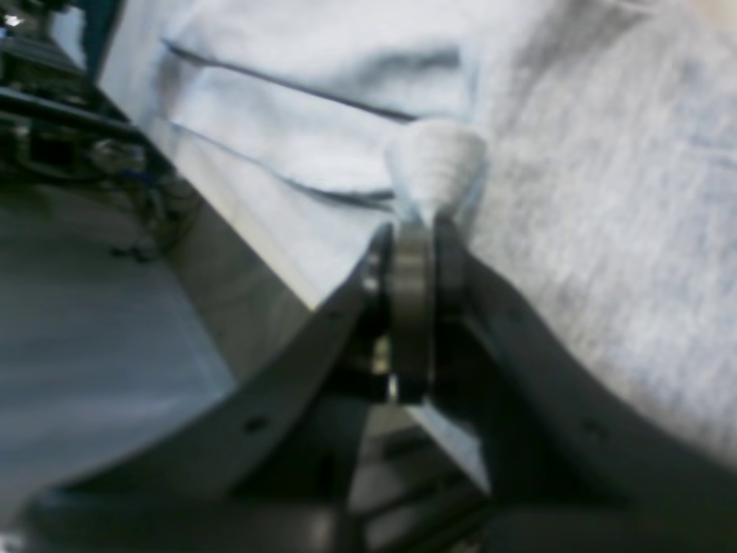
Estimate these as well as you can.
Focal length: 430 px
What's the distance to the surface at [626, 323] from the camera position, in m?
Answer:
0.130 m from the camera.
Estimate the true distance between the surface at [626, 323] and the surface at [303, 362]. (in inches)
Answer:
Estimated: 4.3 in.
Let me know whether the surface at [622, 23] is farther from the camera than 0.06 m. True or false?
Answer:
true
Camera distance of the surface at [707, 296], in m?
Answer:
0.115 m.
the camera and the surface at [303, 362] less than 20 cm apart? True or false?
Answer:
true
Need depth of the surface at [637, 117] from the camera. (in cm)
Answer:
The surface at [637, 117] sits about 13.6 cm away.
